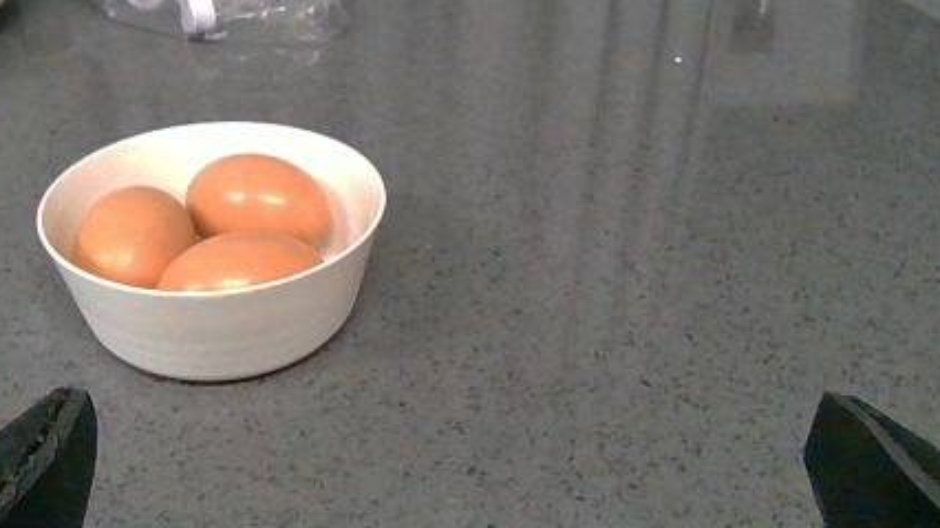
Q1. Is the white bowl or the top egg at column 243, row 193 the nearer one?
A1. white bowl

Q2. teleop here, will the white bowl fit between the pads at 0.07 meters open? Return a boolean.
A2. False

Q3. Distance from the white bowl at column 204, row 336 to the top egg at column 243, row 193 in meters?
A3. 0.07

